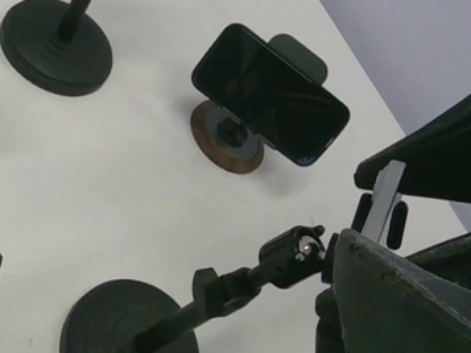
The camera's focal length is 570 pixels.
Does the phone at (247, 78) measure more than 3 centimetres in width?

yep

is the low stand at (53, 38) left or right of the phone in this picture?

left

